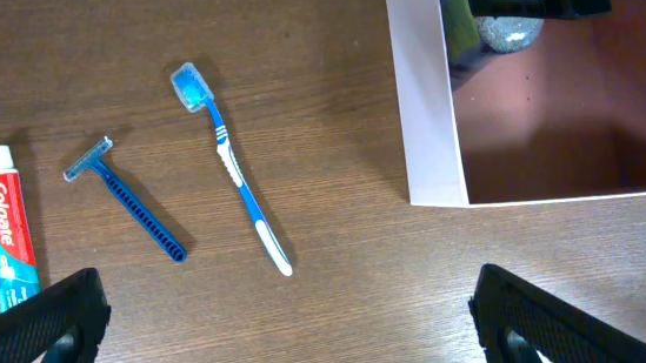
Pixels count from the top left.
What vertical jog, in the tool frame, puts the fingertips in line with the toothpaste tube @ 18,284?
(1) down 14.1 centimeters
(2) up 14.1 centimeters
(1)
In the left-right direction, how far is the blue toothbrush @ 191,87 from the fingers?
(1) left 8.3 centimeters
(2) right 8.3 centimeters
(1)
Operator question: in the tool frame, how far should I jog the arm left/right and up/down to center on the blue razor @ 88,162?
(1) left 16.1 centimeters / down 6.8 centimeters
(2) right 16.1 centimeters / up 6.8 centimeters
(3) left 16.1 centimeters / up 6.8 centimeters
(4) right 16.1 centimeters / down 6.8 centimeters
(1)
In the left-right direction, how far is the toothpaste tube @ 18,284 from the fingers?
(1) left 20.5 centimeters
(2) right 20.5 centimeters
(1)
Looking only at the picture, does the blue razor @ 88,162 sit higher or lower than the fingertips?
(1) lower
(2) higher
(2)
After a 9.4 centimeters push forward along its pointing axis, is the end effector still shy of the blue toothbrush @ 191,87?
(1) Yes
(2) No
(1)
